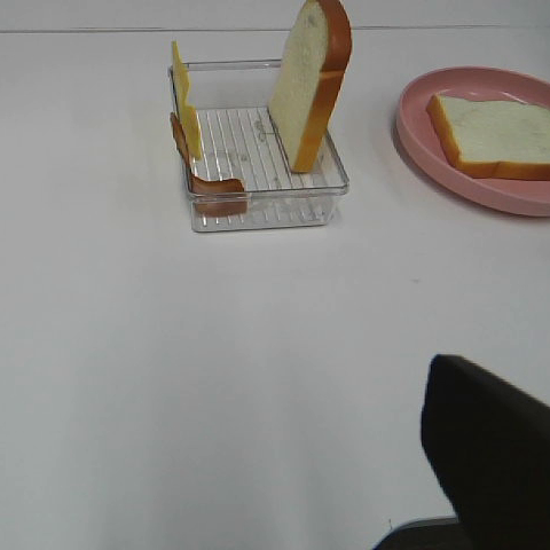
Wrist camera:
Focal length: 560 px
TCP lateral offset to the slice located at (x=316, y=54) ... 10.5 cm to the right
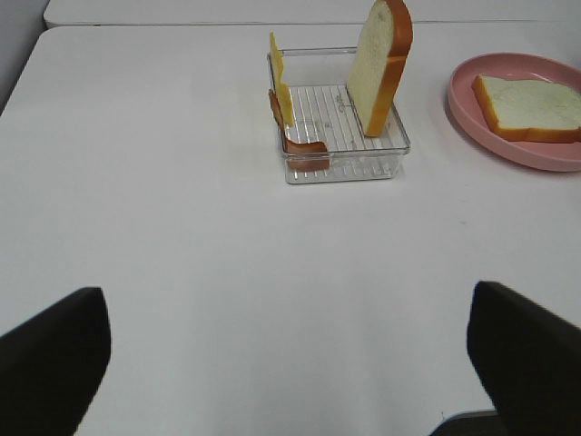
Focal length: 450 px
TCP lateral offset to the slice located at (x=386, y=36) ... 10.6 cm to the right
